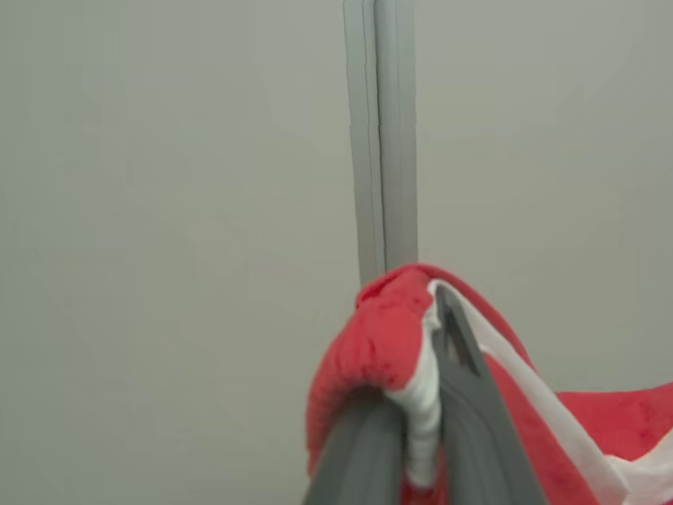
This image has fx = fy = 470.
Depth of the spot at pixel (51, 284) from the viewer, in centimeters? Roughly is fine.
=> ~43 centimeters
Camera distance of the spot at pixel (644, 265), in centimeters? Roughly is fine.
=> ~56 centimeters
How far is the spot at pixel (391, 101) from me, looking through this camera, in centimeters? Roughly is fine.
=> ~46 centimeters
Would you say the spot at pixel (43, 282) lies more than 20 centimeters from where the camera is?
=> yes
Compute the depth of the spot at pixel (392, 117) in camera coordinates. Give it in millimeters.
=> ~467 millimeters
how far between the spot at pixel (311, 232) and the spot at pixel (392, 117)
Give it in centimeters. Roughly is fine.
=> ~14 centimeters
